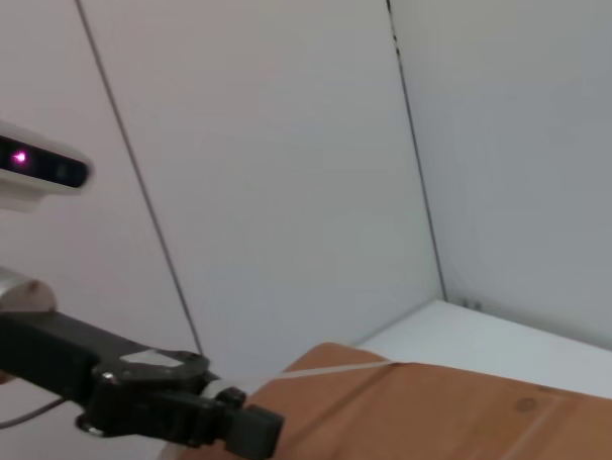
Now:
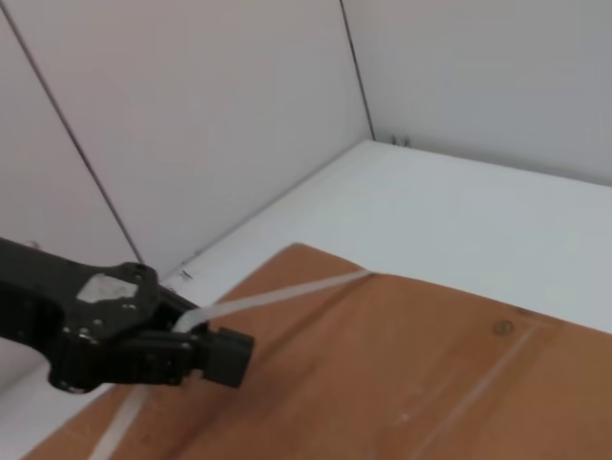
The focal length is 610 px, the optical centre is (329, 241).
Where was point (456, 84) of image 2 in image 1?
[528, 259]
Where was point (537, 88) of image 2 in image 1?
[607, 271]
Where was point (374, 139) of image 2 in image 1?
[445, 299]
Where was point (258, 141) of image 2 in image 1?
[336, 295]
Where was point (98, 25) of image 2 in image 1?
[213, 192]
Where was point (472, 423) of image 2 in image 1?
out of view
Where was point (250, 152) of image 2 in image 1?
[329, 305]
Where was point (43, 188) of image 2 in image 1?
[146, 327]
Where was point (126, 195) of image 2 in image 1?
[214, 338]
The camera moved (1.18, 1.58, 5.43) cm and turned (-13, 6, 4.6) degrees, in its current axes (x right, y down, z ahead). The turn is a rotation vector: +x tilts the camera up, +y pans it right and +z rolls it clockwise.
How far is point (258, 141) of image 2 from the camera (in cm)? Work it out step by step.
In image 1: (336, 295)
Lens distortion: small
With the camera's turn undone = (336, 295) rotated by (13, -6, -4.6) degrees = (270, 158)
Disparity in y = 158 - 141 = 17 px
Pixels from centre = 158 - 241 = -83 px
Depth = (focal length * move down - pixels from centre * move ahead) / disparity = (610 * 1.58 - (-83) * 5.43) / 17 = (963.8 - (-450.69)) / 17 = 1414.49 / 17 = 83.2 cm
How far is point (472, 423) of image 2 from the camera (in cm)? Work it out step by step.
In image 1: out of view, so can't triangulate
Estimated depth: about 45.2 cm
